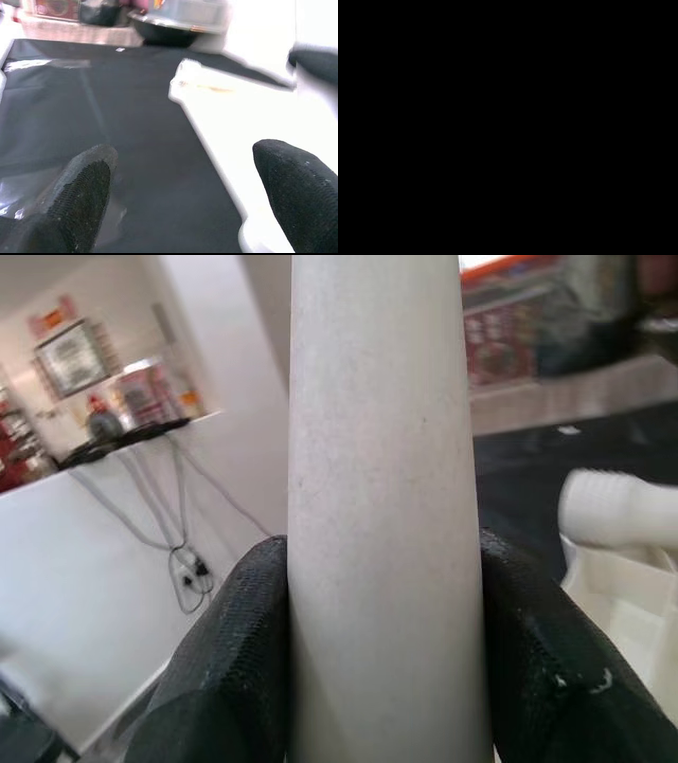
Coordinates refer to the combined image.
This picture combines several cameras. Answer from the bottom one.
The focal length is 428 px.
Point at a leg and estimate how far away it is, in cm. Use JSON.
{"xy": [382, 510], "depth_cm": 6.7}
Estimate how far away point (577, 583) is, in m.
0.29
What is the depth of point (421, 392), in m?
0.07
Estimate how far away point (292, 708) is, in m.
0.07
